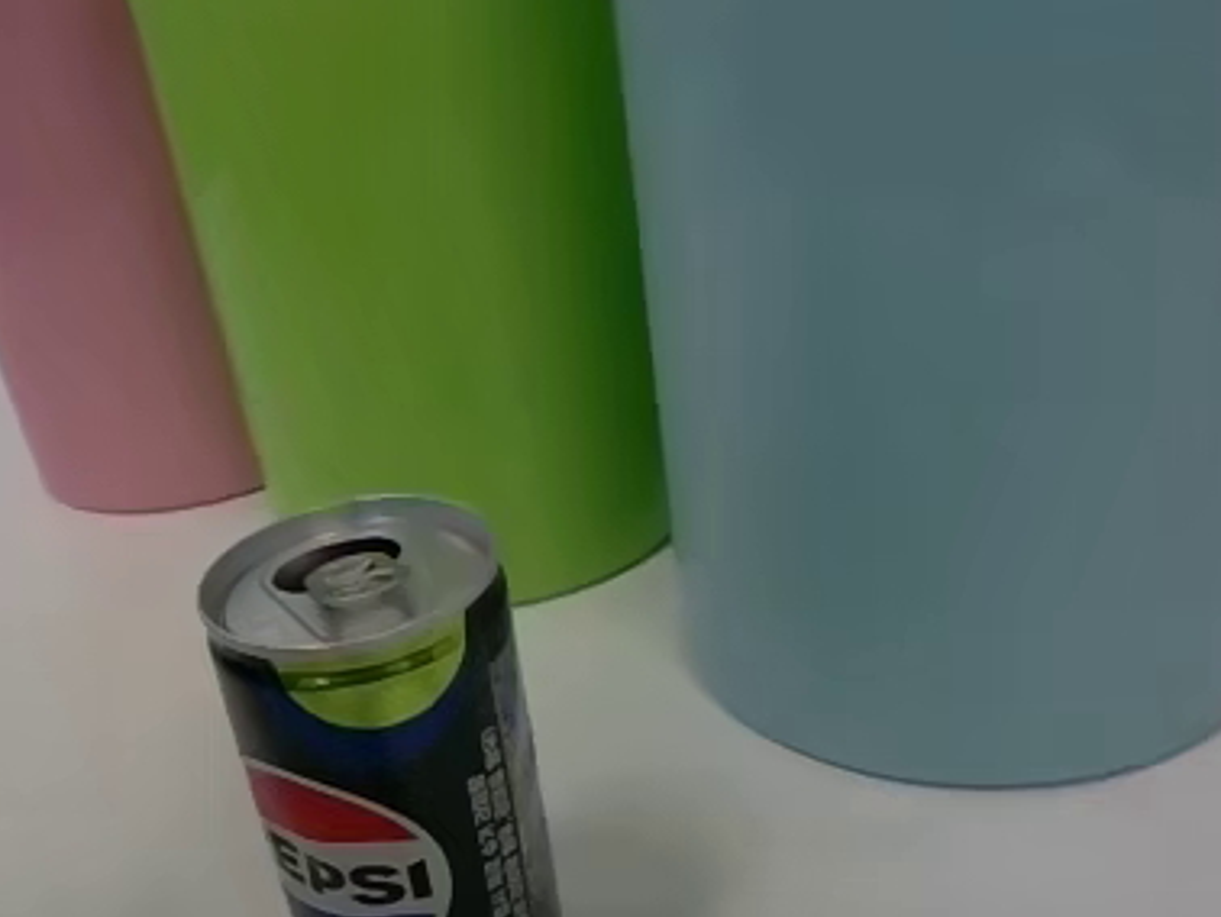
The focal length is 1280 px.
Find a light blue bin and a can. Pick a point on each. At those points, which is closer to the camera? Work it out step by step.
Light blue bin: pixel (954, 224), depth ≈ 23.8 cm
Can: pixel (386, 776), depth ≈ 20.8 cm
Compare the depths: 20.8 < 23.8
Answer: can
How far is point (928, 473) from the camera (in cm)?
26.6
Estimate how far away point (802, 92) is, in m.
0.238
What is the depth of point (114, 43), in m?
0.421
